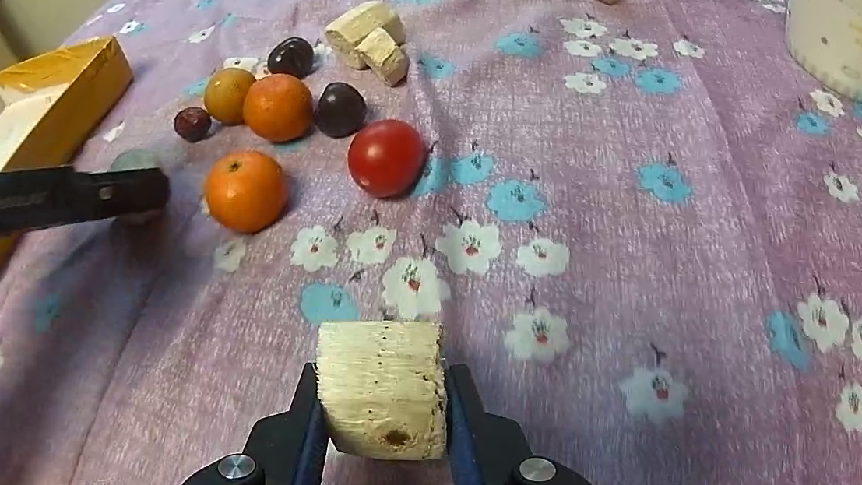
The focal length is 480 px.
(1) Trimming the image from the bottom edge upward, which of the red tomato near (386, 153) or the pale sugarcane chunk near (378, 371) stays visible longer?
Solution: the red tomato
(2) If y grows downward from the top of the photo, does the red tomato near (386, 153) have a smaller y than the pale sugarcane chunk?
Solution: yes
